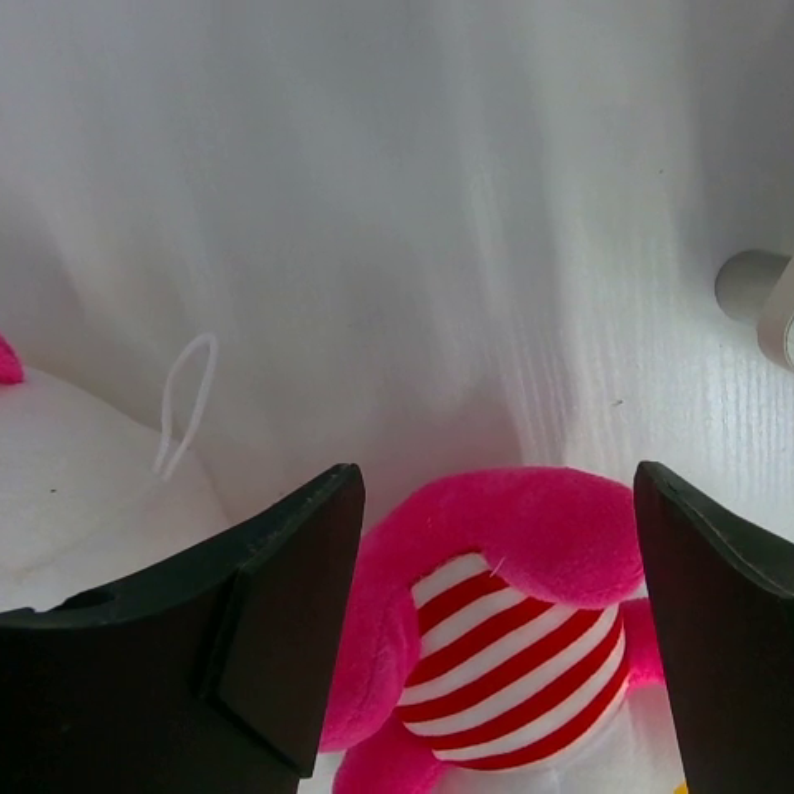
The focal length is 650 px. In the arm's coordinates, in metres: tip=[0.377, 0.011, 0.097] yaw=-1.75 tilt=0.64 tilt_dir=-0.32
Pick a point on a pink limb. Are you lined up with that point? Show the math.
Pink limb: pixel (394, 761)
Where the gripper would land, going straight down: (477, 400)
Error right in the image ≈ -0.029 m
Error up in the image ≈ -0.101 m
Image right, in the arm's axes = (cos(yaw), sin(yaw)) = (cos(-1.75), sin(-1.75)) = (-0.178, -0.984)
Image up, in the arm's axes = (-sin(yaw), cos(yaw)) = (0.984, -0.178)
Move = error right · image right + error up · image up = -0.029 · (-0.178, -0.984) + (-0.101) · (0.984, -0.178) = (-0.094, 0.047) m
New position = tip + move = (0.377, 0.011) + (-0.094, 0.047) = (0.283, 0.058) m
Length of the move = √((-0.094)² + 0.047²) = 0.105 m
Lined up (within 0.02 m)? 0.105 ≥ 0.02, so no
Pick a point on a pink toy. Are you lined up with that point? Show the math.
Pink toy: pixel (493, 645)
Where the gripper would land, going straight down: (477, 400)
Error right in the image ≈ 0.000 m
Error up in the image ≈ -0.059 m
Image right, in the arm's axes = (cos(yaw), sin(yaw)) = (cos(-1.75), sin(-1.75)) = (-0.178, -0.984)
Image up, in the arm's axes = (-sin(yaw), cos(yaw)) = (0.984, -0.178)
Move = error right · image right + error up · image up = 0.000 · (-0.178, -0.984) + (-0.059) · (0.984, -0.178) = (-0.058, 0.011) m
New position = tip + move = (0.377, 0.011) + (-0.058, 0.011) = (0.319, 0.022) m
Length of the move = √((-0.058)² + 0.011²) = 0.059 m
Lined up (within 0.02 m)? 0.059 ≥ 0.02, so no
